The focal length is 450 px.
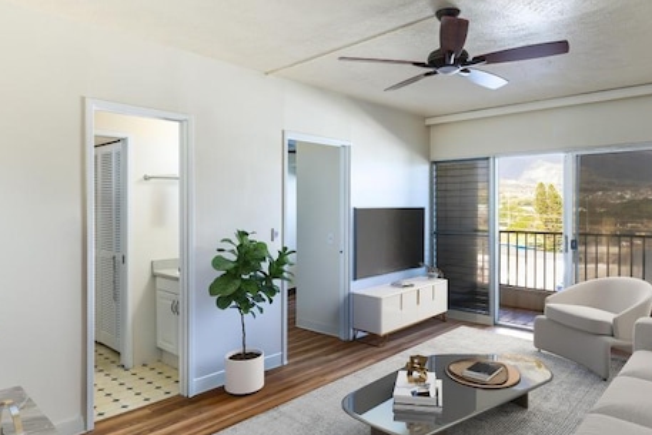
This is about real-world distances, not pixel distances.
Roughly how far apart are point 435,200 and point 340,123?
203 cm

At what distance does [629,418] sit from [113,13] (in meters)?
3.66

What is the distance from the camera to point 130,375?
13.3 feet

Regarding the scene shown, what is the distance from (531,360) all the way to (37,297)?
3.35 meters

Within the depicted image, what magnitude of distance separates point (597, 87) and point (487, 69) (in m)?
1.42

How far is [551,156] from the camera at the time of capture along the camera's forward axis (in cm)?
503

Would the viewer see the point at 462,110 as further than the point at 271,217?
Yes

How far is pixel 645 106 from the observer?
4165 mm

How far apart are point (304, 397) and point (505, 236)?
4071mm

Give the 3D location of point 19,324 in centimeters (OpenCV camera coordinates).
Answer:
(-180, 63, 287)

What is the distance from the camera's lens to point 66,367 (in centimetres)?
305

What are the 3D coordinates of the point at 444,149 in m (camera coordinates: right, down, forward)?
(1.61, -0.92, 5.90)

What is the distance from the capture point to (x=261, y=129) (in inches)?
159

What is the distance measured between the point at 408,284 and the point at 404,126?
6.54 feet

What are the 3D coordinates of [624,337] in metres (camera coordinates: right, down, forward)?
(2.50, 1.01, 3.53)

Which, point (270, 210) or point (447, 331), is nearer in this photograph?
point (270, 210)

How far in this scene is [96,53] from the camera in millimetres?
3110

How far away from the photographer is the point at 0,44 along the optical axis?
2782 millimetres

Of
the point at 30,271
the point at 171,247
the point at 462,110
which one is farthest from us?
the point at 462,110

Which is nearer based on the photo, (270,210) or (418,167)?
(270,210)

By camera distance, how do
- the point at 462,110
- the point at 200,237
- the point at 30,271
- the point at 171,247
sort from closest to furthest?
the point at 30,271, the point at 200,237, the point at 171,247, the point at 462,110

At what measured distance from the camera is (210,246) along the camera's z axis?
12.2 ft

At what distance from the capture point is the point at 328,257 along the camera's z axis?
5.08m
